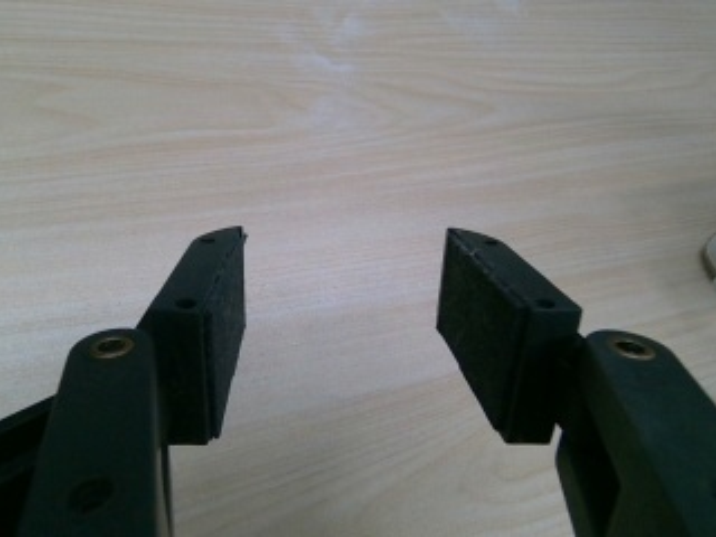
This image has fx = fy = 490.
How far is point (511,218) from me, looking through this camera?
It's about 23.1 cm away.

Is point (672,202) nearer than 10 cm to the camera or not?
no

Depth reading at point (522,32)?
32.8 cm, roughly.

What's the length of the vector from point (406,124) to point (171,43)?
About 12.0 cm apart.

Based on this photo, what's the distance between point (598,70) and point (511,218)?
Estimated: 16.9 cm.

